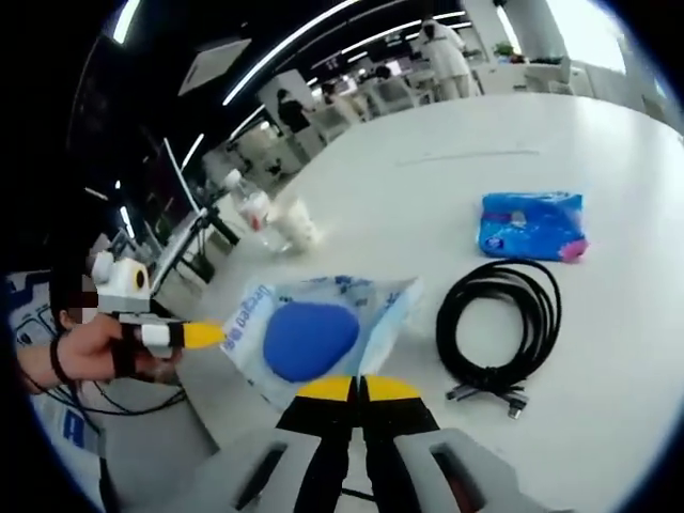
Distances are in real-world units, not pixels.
distance pixel x=438, y=332 to pixel x=432, y=306: 32 mm
pixel x=487, y=360 camera range: 141 mm
proximity winner pixel x=416, y=421 vs pixel x=333, y=113: pixel x=416, y=421
pixel x=438, y=332 depth (from camera): 173 mm
pixel x=471, y=404 depth value: 126 mm
shallower of pixel x=432, y=306 and pixel x=353, y=321: pixel x=353, y=321
